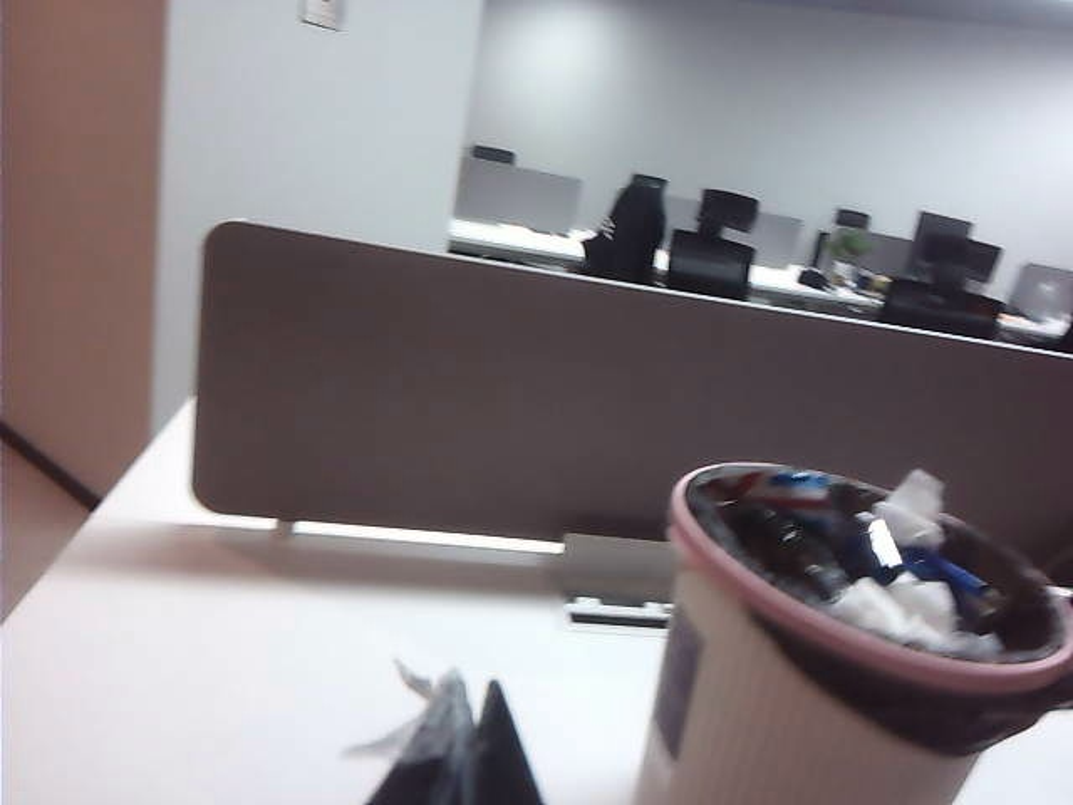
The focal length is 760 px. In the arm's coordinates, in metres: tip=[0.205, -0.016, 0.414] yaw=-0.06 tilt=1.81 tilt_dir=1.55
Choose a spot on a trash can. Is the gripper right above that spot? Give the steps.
Trash can: at (788, 720)
Where the gripper would land: below the image
Offset right in the image ≈ 0.184 m
Offset up in the image ≈ 0.298 m
Image right, in the arm's axes = (cos(yaw), sin(yaw)) = (cos(-0.06), sin(-0.06)) = (0.998, -0.060)
Image up, in the arm's axes = (-sin(yaw), cos(yaw)) = (0.060, 0.998)
Move = offset right × image right + offset up × image up = 0.184 × (0.998, -0.060) + 0.298 × (0.060, 0.998) = (0.202, 0.286) m
Target = tip + move = (0.205, -0.016) + (0.202, 0.286) = (0.407, 0.270) m
Length of the move = √(0.202² + 0.286²) = 0.350 m
Lined up (within 0.02 m)? 0.350 ≥ 0.02, so no
